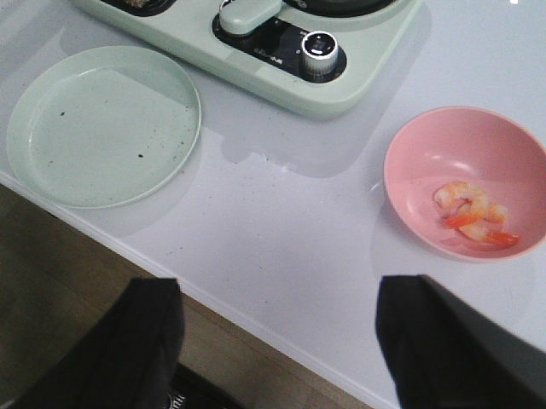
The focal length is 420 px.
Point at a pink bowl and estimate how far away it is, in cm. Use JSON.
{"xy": [450, 144], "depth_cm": 37.6}
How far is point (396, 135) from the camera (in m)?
0.345
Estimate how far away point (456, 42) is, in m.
0.461
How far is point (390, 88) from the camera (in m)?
0.438
